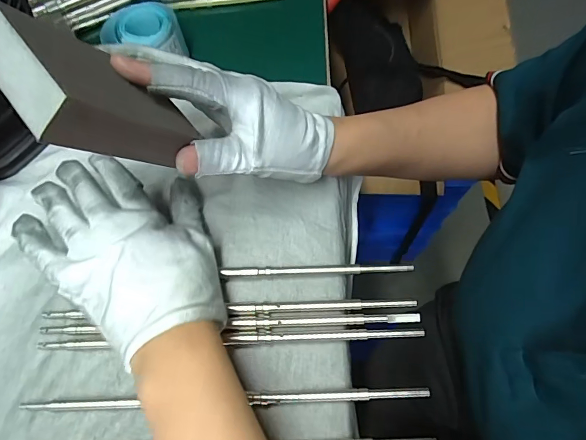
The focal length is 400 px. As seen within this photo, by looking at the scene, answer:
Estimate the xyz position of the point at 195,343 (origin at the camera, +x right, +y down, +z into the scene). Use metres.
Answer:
(-0.054, 0.068, 0.221)

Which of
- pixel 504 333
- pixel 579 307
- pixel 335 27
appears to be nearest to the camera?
pixel 579 307

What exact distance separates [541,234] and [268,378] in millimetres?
186

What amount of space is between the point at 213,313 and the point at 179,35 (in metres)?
0.264

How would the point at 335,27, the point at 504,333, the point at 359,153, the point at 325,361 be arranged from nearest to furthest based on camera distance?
1. the point at 504,333
2. the point at 325,361
3. the point at 359,153
4. the point at 335,27

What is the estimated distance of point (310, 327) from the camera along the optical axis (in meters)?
0.275

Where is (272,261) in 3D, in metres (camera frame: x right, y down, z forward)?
(-0.016, 0.031, 0.303)

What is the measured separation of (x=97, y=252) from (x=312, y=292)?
146 millimetres

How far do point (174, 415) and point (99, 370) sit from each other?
115mm

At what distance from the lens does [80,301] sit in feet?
0.830

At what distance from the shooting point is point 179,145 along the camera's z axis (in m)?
0.232

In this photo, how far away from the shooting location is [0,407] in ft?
0.882

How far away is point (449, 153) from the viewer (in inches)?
12.71

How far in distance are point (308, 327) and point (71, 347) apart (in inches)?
6.49

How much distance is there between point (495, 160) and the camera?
1.098 ft

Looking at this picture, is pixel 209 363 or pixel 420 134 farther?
pixel 420 134

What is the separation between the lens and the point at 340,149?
298 millimetres

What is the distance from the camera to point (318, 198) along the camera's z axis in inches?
12.61

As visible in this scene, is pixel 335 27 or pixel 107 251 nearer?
pixel 107 251

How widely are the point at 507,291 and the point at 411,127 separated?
147 millimetres

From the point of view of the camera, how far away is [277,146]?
0.843 feet

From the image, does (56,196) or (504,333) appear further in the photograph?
(56,196)

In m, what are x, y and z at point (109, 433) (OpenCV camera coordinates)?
(-0.118, 0.137, 0.259)
